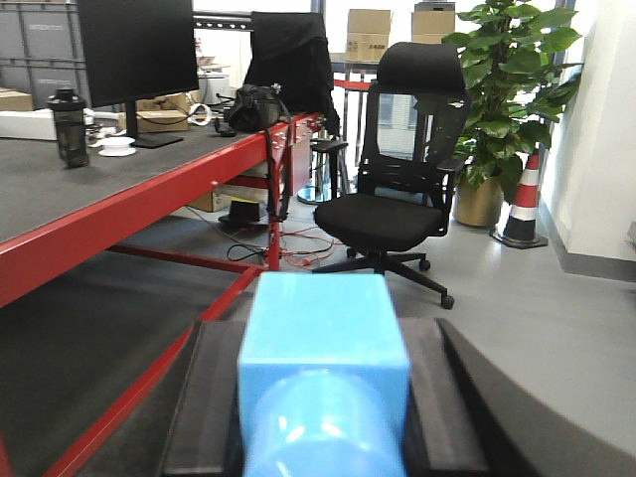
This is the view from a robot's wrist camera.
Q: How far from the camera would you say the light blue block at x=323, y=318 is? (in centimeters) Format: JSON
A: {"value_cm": 9}
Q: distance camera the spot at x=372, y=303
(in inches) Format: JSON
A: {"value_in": 4}
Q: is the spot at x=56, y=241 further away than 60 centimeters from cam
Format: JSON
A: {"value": true}
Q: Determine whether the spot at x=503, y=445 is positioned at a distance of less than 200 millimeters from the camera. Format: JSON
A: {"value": true}
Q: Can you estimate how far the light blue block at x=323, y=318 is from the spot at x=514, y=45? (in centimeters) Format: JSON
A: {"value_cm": 286}
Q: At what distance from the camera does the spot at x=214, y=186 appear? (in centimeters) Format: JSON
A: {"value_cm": 154}
